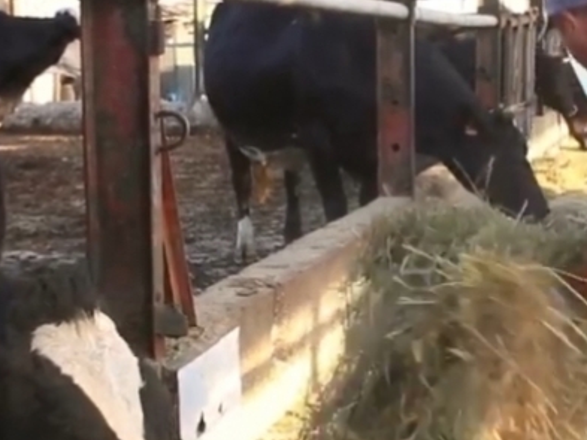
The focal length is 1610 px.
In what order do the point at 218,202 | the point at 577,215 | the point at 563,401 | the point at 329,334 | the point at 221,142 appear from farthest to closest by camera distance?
the point at 221,142
the point at 218,202
the point at 329,334
the point at 577,215
the point at 563,401

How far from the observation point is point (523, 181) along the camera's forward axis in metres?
10.3

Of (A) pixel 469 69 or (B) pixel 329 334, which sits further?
(A) pixel 469 69

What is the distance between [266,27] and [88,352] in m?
8.13

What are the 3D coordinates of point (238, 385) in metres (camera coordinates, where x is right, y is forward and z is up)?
(-0.17, 5.13, -0.52)

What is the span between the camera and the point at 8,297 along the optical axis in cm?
329

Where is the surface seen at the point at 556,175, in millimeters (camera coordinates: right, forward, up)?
(2390, 14547, 406)

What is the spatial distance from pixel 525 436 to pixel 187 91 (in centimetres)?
2222

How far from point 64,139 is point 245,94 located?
292 inches

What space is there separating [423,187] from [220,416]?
194 inches

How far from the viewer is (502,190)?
10.1m

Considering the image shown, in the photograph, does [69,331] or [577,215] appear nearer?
[69,331]

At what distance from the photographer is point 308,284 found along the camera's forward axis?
20.4 feet

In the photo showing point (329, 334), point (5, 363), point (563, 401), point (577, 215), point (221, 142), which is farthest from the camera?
point (221, 142)

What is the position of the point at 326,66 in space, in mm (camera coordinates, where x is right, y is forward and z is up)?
(212, 10407, 994)

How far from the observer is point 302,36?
10.6 metres

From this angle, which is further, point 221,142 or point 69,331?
point 221,142

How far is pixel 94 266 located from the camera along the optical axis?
4.28 metres

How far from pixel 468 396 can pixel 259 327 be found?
163 centimetres

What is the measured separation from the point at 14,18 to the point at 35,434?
10.5 metres

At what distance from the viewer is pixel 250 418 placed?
5470mm

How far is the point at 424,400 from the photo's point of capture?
4.06 metres

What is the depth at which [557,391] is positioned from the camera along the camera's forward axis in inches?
162
